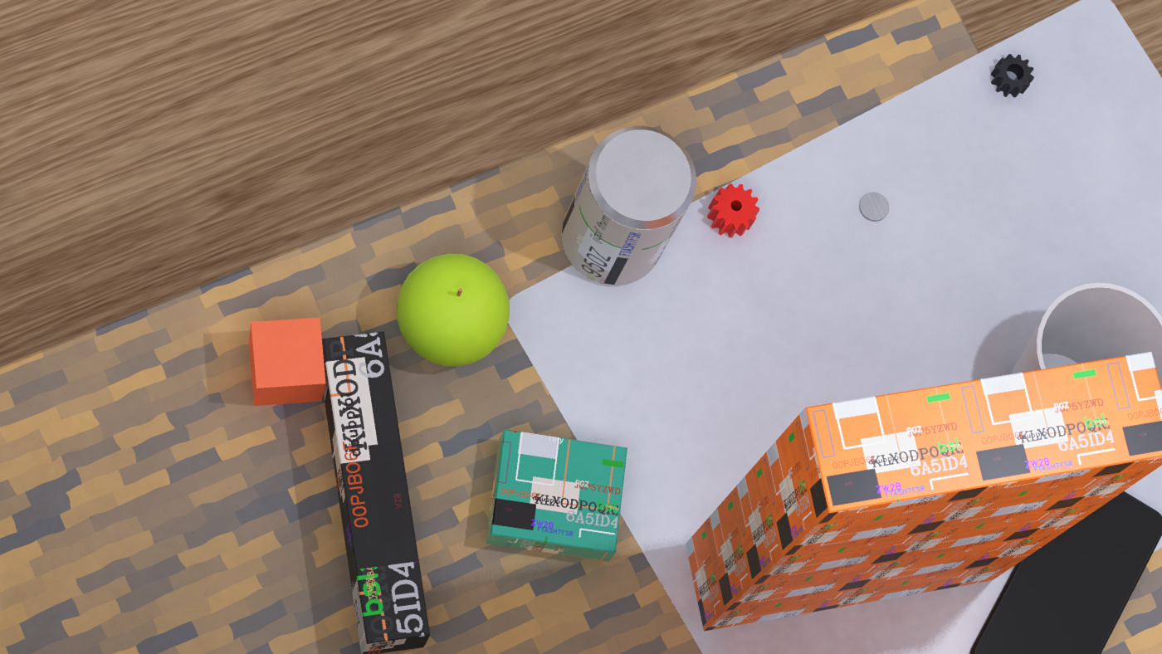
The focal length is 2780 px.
**Question:** Give the 3D distance separating the gear located at (733,210) and point (622,137).
**Answer:** 0.14 m

**Question:** How far is the can located at (627,205) from where the picture was taken?
**Answer:** 1.66 m

**Question:** From the camera's point of view, is point (1145,452) more than 3 m away? Yes or no?
**Answer:** no

**Question:** Measure the coin located at (874,207) to the box located at (556,495), straight line.
**Answer:** 0.30 m

**Question:** Quick one: depth of the gear located at (733,210)?
**Answer:** 1.78 m

**Question:** For point (354,25) and the coin located at (874,207), which is farther from the camera?
**Answer:** point (354,25)

**Question:** Is point (66,46) nearer than 6.3 m to the camera or not? Yes or no?
**Answer:** yes

**Question:** From this vantage point, how far off is point (706,387)?
**Answer:** 1.76 m

